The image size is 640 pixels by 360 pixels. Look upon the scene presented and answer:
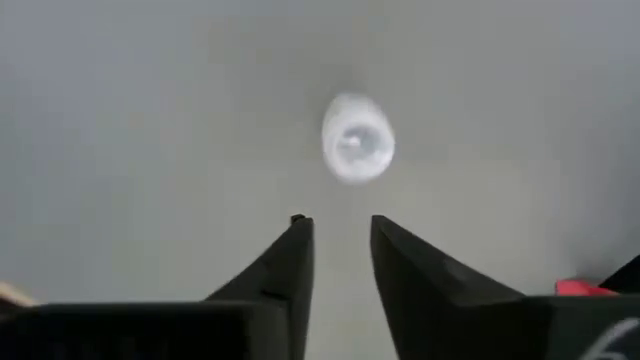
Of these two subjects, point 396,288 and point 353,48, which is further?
point 353,48

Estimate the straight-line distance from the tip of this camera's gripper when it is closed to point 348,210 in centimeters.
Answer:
11.6

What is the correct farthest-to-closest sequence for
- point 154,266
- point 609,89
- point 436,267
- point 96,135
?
point 154,266 > point 96,135 > point 609,89 > point 436,267

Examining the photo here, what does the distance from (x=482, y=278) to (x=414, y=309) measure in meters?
0.02

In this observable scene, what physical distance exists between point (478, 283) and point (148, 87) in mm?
213

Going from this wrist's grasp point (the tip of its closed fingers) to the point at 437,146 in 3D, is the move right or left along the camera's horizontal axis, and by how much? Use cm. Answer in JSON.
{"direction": "right", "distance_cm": 6.4}

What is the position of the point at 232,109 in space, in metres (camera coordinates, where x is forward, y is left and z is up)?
(0.206, 0.054, 0.042)

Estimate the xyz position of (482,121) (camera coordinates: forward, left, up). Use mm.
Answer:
(195, -99, 33)

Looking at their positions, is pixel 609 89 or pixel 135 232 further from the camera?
pixel 135 232

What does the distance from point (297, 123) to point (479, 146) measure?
0.11 meters

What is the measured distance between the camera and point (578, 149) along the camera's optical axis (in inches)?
7.72

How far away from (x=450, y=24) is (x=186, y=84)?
160mm

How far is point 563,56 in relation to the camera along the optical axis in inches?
7.03

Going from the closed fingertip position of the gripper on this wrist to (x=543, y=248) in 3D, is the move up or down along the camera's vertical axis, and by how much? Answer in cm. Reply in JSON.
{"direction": "down", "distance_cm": 3.1}

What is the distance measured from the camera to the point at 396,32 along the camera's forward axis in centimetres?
18.2

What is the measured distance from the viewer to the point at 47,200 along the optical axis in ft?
0.80

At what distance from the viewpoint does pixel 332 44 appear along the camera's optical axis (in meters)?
0.19

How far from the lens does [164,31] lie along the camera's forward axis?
191mm

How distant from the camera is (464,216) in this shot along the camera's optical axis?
219 millimetres

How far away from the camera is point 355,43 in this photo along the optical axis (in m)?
0.18

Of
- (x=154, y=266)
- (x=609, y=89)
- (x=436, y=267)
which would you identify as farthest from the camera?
(x=154, y=266)

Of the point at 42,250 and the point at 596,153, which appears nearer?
the point at 596,153

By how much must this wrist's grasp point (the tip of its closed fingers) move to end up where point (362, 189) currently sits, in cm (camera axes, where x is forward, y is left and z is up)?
(10.9, -1.9, 1.0)

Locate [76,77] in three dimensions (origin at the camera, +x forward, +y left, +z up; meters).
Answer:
(0.206, 0.155, 0.063)

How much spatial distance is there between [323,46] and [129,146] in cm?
14.7

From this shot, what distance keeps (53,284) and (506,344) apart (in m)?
0.35

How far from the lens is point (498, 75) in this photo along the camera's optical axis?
185 millimetres
